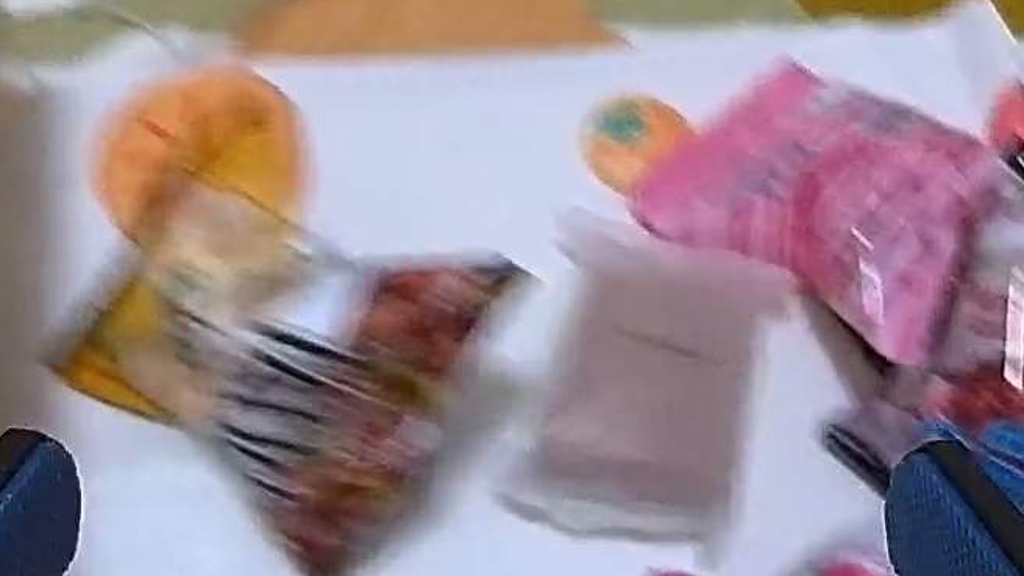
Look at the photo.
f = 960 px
Compared with panning right, does panning the camera left carry less or more chance of the large pink pack at (814, 183) blocking the middle of the view?
Less

If the image were flipped so that up becomes down, which side of the pale pink pouch would the large pink pack at (814, 183) be on, right or left?
Right

If sunlight bounced off a mirror at the pale pink pouch and landed on the red-black pack at (362, 420), which way in the frame would the reflected light travel, left or right?
Left

If someone viewed this photo upside down, would the large pink pack at (814, 183) look higher than the red-black pack at (362, 420) to them?
No

